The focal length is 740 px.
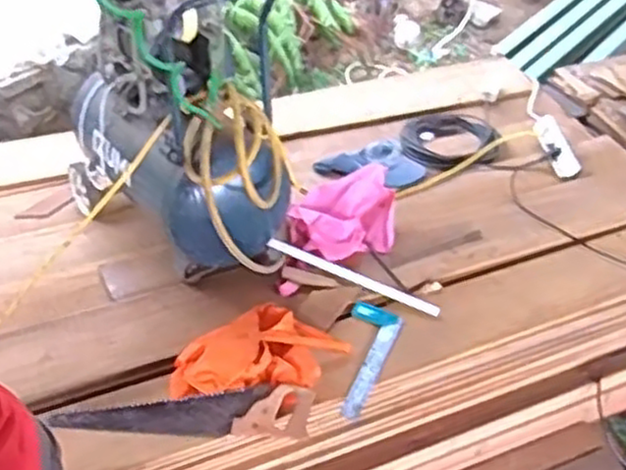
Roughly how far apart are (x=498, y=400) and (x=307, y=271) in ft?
1.748

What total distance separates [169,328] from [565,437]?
3.198 ft

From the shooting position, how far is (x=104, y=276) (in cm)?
169.8

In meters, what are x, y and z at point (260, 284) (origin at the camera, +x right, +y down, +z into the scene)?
(-0.120, 0.115, 1.700)

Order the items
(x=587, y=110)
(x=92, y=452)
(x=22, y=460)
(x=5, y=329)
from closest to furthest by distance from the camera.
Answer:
1. (x=22, y=460)
2. (x=92, y=452)
3. (x=5, y=329)
4. (x=587, y=110)

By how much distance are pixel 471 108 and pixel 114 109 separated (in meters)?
1.270

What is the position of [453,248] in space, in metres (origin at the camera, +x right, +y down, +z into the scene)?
(0.351, 0.036, 1.877)

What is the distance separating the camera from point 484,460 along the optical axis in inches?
66.52

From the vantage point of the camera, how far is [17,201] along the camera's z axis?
198.3 cm

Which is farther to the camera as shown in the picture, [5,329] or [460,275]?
[460,275]

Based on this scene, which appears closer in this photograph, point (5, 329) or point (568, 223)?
point (5, 329)

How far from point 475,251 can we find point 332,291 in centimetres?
42.0

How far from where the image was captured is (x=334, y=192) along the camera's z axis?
1.847 metres

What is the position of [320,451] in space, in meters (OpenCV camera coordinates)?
(0.016, 0.456, 1.533)

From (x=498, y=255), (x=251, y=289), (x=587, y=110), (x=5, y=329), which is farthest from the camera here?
(x=587, y=110)

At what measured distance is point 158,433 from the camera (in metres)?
1.379

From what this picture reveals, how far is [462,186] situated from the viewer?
2.093 m

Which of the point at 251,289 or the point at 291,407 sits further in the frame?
the point at 251,289

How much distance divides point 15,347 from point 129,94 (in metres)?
0.600

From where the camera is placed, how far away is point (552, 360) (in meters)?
1.746

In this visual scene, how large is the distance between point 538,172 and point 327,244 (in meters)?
0.757

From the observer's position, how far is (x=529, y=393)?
5.730 feet

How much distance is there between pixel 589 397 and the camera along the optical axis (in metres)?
1.821
